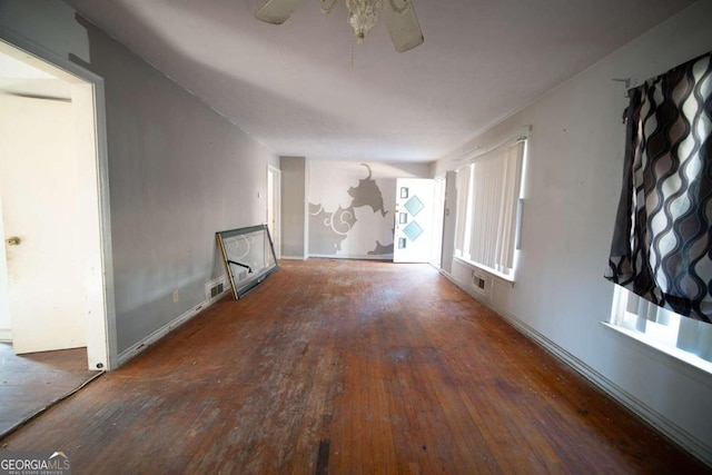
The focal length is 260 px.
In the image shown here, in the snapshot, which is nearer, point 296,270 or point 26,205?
point 26,205

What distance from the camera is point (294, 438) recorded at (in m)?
1.43

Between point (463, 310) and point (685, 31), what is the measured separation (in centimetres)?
287

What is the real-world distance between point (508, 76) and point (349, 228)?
15.5 feet

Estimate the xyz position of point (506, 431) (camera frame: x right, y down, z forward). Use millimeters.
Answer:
(875, 1124, 1532)

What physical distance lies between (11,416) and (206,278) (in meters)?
1.84

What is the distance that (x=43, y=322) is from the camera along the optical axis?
6.93ft

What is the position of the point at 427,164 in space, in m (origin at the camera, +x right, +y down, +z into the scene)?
(1.76, -1.80, 6.46)

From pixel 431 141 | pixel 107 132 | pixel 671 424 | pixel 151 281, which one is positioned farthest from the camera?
pixel 431 141

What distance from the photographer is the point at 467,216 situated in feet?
13.9

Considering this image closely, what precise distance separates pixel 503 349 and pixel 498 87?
2.42 metres

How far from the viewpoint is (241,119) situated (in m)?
3.61

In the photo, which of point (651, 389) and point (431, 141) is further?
point (431, 141)

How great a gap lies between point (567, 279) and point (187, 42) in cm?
349

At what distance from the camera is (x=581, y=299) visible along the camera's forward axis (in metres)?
2.09

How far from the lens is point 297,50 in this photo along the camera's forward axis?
195cm

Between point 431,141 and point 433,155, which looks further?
point 433,155

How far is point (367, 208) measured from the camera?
6.51 m

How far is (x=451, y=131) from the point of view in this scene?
12.6ft

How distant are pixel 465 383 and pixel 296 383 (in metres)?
1.23

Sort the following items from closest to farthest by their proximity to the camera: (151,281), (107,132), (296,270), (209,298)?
(107,132) < (151,281) < (209,298) < (296,270)

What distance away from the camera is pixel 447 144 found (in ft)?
14.9

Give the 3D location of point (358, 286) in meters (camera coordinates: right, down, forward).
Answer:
(0.05, 0.81, 4.38)
